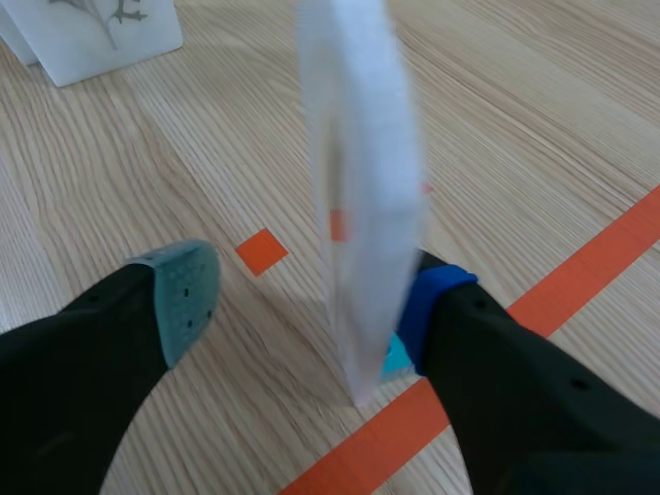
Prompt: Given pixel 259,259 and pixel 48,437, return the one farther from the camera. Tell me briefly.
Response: Pixel 259,259 is the more distant one.

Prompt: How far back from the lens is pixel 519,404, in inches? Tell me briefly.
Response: 3.1in or so.

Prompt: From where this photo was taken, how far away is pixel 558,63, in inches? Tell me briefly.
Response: Looks like 10.7in.

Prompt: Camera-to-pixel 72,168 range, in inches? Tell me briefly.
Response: 8.9in.

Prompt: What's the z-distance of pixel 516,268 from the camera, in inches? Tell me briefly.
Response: Pixel 516,268 sits about 7.5in away.

